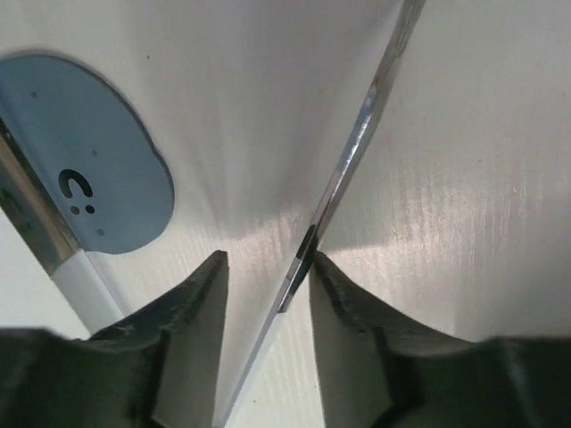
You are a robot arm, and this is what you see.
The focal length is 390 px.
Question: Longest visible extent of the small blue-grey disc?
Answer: 82mm

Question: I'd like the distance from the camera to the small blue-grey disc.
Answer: 155mm

